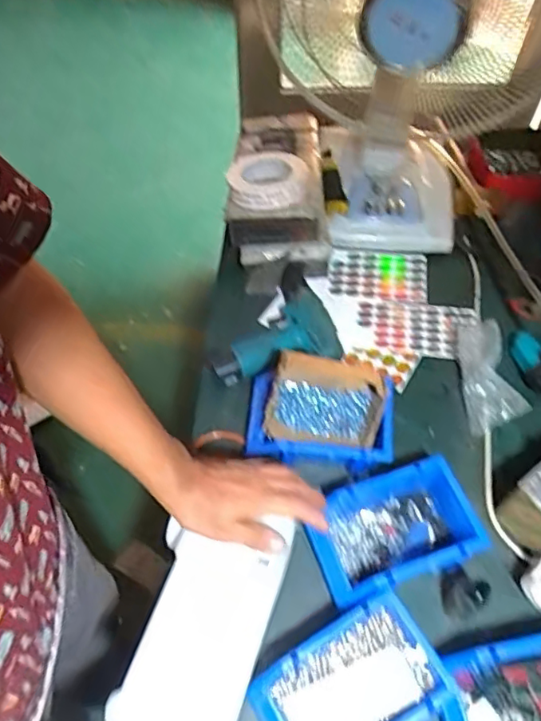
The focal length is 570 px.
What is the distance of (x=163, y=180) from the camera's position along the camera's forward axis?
2079 mm

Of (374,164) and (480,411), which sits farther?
(374,164)

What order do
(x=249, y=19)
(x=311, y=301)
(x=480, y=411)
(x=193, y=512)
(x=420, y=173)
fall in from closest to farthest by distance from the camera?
(x=193, y=512) < (x=480, y=411) < (x=311, y=301) < (x=420, y=173) < (x=249, y=19)

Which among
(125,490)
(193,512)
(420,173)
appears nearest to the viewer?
(193,512)

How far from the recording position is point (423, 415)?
0.822m

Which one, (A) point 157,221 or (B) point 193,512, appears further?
(A) point 157,221

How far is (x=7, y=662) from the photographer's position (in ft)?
1.149

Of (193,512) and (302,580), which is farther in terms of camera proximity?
(302,580)

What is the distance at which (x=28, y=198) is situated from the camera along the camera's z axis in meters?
0.381

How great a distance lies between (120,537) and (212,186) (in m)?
1.124

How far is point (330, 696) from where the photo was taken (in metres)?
0.581

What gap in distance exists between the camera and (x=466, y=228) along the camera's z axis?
3.190 ft

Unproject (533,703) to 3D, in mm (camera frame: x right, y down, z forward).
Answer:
(272, 355, 590)

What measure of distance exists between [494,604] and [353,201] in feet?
2.089

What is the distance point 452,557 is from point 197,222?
1524 mm

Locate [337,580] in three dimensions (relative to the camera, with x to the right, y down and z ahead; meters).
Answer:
(0.076, 0.252, 0.653)

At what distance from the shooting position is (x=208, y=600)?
57.7cm

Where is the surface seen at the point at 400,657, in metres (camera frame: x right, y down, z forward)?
(0.134, 0.307, 0.589)

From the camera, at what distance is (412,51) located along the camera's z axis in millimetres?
666

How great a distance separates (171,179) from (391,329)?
55.51 inches

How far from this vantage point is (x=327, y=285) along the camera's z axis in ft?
3.074

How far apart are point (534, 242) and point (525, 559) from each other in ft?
1.776

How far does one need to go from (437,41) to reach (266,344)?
42.1 centimetres
